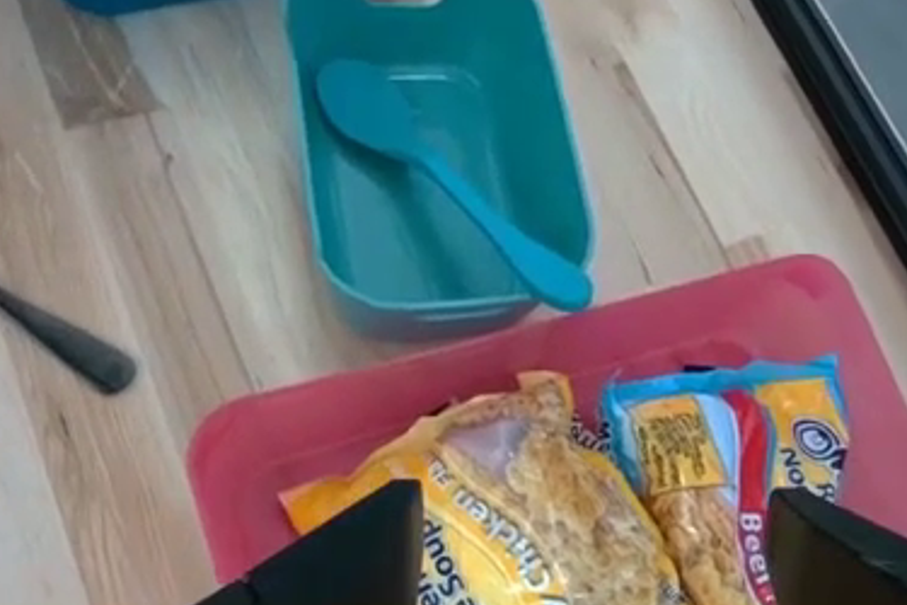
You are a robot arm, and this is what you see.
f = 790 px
**In the frame, are the gripper jaws left or right of the teal spoon at pixel (366, 105)?**
right

**I need the gripper to get closer to the teal spoon at pixel (366, 105). In the image, should it go down or up?**
up

